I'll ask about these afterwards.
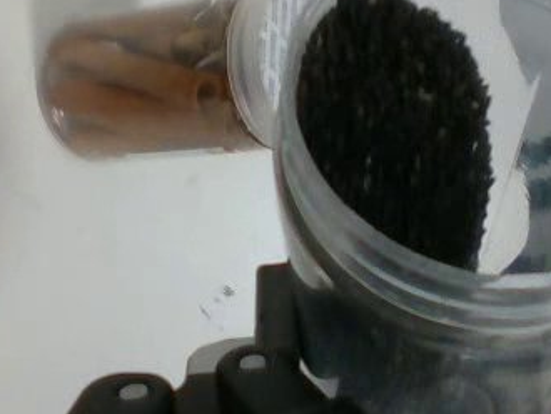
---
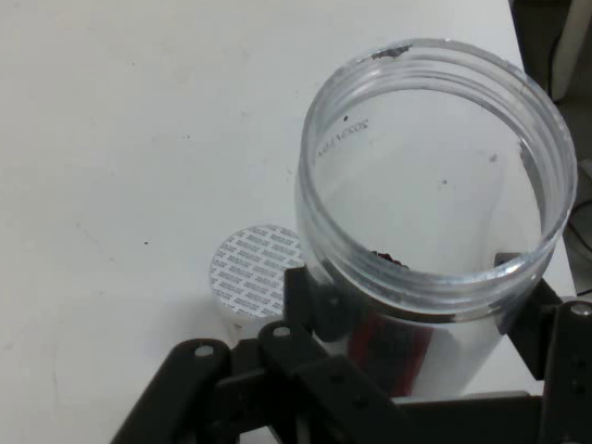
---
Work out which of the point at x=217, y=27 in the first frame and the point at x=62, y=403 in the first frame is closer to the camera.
The point at x=217, y=27 in the first frame
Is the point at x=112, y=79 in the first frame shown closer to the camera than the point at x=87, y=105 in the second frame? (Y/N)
Y
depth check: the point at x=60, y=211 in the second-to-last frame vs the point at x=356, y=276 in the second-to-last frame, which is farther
The point at x=60, y=211 in the second-to-last frame
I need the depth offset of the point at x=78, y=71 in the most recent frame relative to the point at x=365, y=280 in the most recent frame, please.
~50.5 centimetres
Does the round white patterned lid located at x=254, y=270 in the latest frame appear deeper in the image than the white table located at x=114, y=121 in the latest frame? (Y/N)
N
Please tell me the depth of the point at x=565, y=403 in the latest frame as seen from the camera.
~10.9 centimetres
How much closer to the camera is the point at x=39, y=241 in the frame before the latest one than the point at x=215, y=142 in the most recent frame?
17.6 centimetres
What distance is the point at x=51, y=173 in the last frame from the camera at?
~58.1 centimetres
